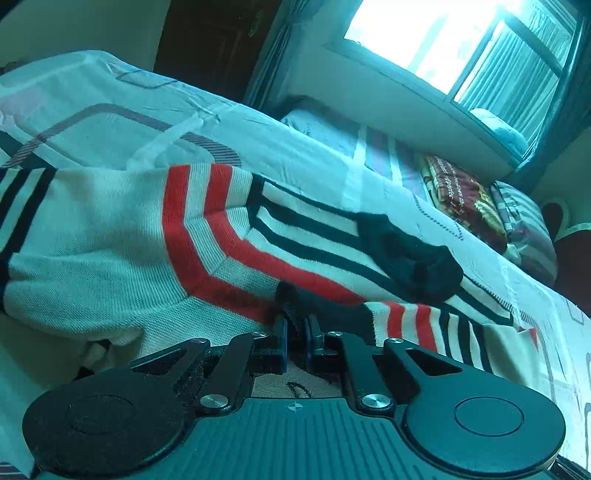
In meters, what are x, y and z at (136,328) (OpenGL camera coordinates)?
(-0.086, -0.039, -0.127)

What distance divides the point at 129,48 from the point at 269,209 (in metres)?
2.044

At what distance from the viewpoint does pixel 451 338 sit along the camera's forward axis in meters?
0.214

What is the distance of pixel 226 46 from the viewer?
1404mm

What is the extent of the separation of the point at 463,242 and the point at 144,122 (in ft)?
1.644

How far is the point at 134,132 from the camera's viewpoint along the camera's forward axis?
256 millimetres

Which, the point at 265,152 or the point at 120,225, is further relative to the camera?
the point at 265,152

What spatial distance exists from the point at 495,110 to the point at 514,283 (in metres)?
3.081

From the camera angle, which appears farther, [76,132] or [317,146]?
[317,146]

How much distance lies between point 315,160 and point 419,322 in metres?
0.245

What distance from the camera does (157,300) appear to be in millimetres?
146

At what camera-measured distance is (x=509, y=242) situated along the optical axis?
1182 mm

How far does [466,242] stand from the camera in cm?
40.1

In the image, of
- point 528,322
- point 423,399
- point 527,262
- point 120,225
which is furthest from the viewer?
point 527,262

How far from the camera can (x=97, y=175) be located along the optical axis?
0.613 ft

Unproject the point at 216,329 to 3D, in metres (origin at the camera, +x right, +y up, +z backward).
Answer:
(-0.047, -0.044, -0.155)

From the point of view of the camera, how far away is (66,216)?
157mm

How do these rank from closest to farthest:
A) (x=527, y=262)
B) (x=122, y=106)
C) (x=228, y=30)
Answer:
(x=122, y=106)
(x=527, y=262)
(x=228, y=30)

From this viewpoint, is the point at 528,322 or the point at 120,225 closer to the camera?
the point at 120,225

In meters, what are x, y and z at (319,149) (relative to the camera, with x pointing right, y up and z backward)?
(0.034, 0.153, -0.380)

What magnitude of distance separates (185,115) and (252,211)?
200mm

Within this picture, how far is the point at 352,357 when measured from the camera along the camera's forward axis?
86 millimetres

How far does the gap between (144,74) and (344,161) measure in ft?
1.268
